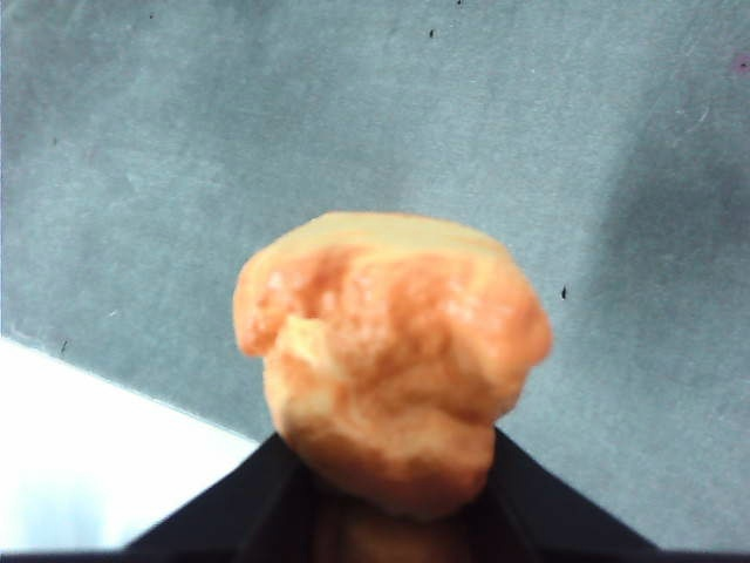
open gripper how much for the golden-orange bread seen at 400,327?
0.046 metres
